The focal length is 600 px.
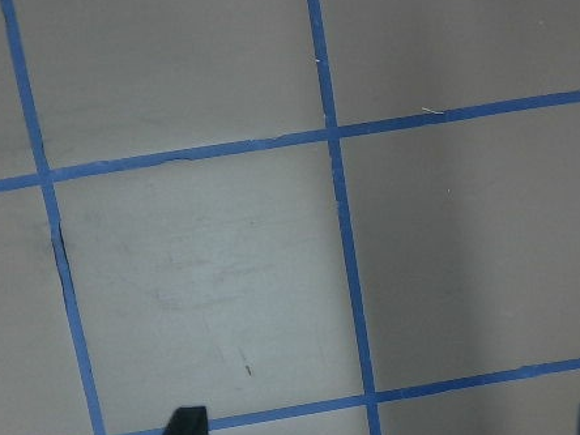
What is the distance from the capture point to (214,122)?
1.662 ft

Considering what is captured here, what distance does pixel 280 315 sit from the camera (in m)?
0.53

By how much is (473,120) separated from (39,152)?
361 millimetres

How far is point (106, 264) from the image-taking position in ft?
1.74

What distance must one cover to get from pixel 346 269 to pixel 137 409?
0.725 feet

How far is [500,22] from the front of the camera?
0.48m

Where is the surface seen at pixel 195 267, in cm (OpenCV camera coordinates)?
(-8.0, 4.2, 52.7)

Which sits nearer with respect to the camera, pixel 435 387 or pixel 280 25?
pixel 280 25

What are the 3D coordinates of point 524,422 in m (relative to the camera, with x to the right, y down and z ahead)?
(0.213, 0.187, 0.540)

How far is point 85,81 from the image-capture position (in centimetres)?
50.5

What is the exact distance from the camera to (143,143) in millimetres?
511

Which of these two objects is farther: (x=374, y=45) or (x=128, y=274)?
(x=128, y=274)

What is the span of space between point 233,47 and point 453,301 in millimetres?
287

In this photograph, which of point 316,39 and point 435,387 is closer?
point 316,39

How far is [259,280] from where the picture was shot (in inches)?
20.75

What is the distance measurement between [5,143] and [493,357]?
1.488ft

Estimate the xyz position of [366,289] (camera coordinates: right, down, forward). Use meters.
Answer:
(0.067, 0.063, 0.525)

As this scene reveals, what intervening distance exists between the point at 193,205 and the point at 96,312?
0.412ft

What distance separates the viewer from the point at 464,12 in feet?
1.59

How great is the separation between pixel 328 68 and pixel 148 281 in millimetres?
236

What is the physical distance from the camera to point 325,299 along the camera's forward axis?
52.8cm
